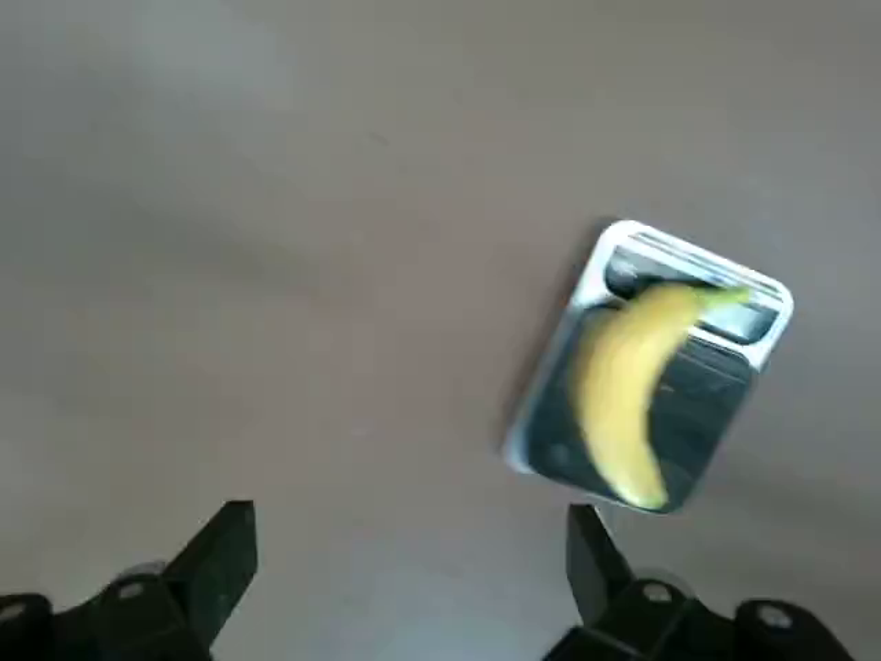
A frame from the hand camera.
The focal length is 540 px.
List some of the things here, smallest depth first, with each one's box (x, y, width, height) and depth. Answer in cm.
1. yellow banana: [570, 284, 180, 226]; 36.4 cm
2. silver digital kitchen scale: [504, 220, 289, 291]; 39.6 cm

